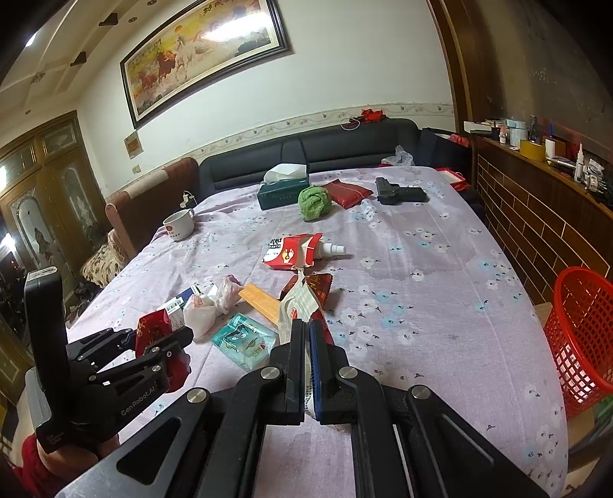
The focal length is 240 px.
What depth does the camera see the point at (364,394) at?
about 6.5 centimeters
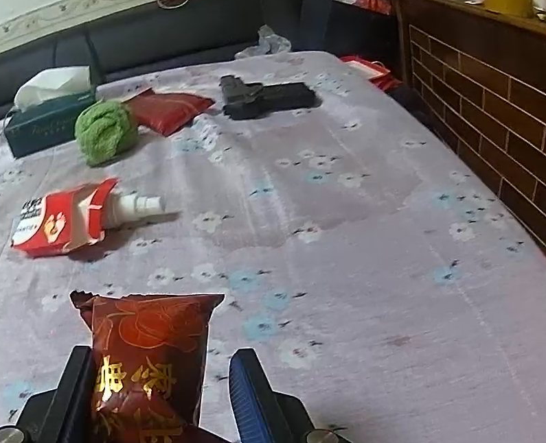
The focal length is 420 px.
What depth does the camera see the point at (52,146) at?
about 52.3 centimeters
